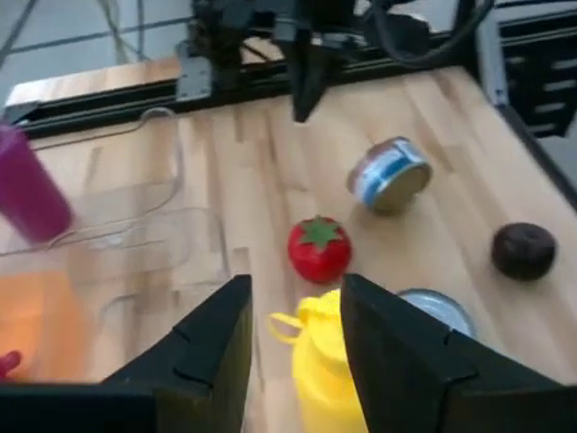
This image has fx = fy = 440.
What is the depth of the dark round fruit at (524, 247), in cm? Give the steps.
Physical size ≈ 5.4 cm
Edge pixels: (524, 223), (524, 280)
Apparent size = 280 - 223 = 57 px
Depth = focal length · physical size / apparent size = 440 · 5.4 / 57 = 41.7 cm
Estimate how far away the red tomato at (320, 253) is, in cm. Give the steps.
Physical size ≈ 6.4 cm
Edge pixels: (309, 220), (330, 282)
Apparent size = √((330 - 309)² + (282 - 220)²) = 65 px
Depth = focal length · physical size / apparent size = 440 · 6.4 / 65 = 43.3 cm
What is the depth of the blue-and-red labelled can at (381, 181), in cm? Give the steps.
Physical size ≈ 7.9 cm
Edge pixels: (360, 202), (417, 149)
Apparent size = √((417 - 360)² + (202 - 149)²) = 78 px
Depth = focal length · physical size / apparent size = 440 · 7.9 / 78 = 44.6 cm
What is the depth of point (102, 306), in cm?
47.9
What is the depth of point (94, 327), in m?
0.46
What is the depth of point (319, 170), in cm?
57.0
